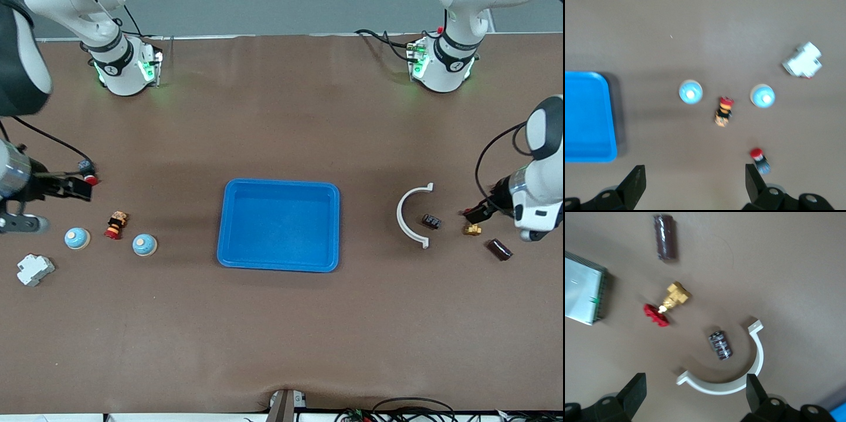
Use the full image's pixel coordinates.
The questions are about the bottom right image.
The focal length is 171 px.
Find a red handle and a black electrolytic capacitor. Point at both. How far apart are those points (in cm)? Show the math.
Red handle: at (656, 315), depth ≈ 27.2 cm
Black electrolytic capacitor: at (720, 345), depth ≈ 29.9 cm
Gap across the image ≈ 11.7 cm
Depth gap = 29.9 - 27.2 = 2.7 cm
Straight-line distance = sqrt(gap across the image^2 + depth gap^2) = sqrt(11.7^2 + 2.7^2) = 12.0 cm
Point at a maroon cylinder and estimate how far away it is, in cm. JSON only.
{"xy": [664, 236], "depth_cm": 25.2}
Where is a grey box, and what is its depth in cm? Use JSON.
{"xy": [582, 295], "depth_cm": 27.4}
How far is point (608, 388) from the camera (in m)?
0.379
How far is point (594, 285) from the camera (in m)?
0.268
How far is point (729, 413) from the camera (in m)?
0.383
